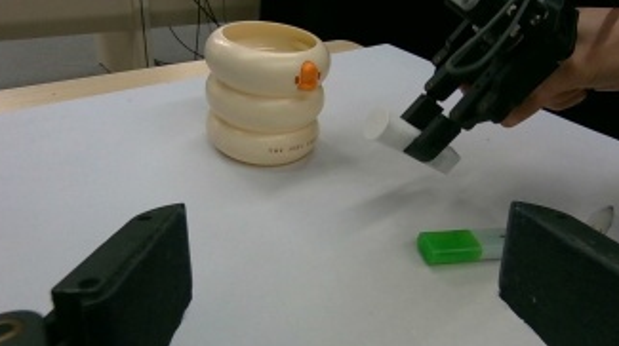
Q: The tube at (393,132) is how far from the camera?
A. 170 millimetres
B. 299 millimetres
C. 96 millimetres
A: B. 299 millimetres
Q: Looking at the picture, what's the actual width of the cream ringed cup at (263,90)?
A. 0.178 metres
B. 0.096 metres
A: B. 0.096 metres
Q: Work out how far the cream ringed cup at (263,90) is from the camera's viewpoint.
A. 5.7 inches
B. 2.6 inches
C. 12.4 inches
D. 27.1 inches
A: C. 12.4 inches
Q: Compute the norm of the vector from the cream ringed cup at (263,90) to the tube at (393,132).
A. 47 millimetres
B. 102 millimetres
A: B. 102 millimetres
